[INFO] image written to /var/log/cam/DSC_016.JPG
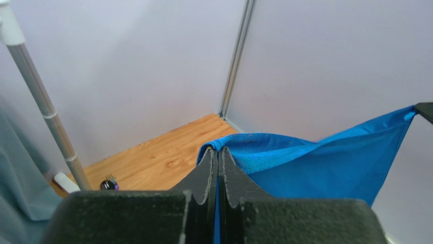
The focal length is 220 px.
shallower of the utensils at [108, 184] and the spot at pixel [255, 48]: the utensils at [108, 184]
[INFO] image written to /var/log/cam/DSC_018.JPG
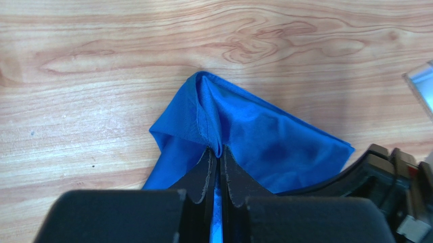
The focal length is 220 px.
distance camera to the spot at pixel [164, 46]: 0.16 meters
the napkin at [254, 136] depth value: 0.19 meters
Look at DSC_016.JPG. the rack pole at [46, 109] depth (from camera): 0.46 meters
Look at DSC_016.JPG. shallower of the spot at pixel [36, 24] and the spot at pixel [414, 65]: the spot at pixel [36, 24]
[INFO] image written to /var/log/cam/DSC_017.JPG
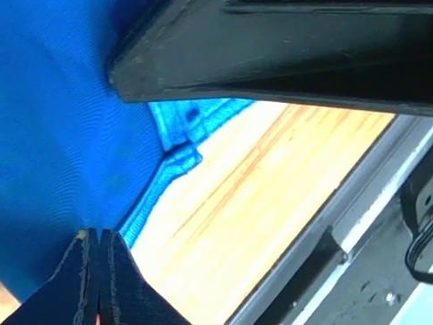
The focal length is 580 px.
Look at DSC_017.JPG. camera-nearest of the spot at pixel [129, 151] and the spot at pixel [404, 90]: the spot at pixel [404, 90]
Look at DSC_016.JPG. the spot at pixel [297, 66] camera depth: 0.80 meters
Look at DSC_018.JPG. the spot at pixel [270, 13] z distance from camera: 0.17 meters
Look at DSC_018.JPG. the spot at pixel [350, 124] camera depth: 0.21 meters
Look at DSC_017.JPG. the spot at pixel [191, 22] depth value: 0.13 meters
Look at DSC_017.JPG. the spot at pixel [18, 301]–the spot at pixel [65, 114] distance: 0.05 meters
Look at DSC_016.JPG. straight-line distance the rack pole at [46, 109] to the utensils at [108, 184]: 0.32 meters
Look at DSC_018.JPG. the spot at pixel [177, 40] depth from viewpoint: 0.16 meters
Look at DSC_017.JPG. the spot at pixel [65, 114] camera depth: 0.14 meters
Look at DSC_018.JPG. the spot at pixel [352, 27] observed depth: 0.19 meters
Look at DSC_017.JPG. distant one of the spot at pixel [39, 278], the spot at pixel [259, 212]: the spot at pixel [259, 212]
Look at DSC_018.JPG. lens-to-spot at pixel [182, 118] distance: 0.17 meters
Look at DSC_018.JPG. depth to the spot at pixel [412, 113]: 0.23 meters
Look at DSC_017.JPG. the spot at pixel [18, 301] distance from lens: 0.15 meters
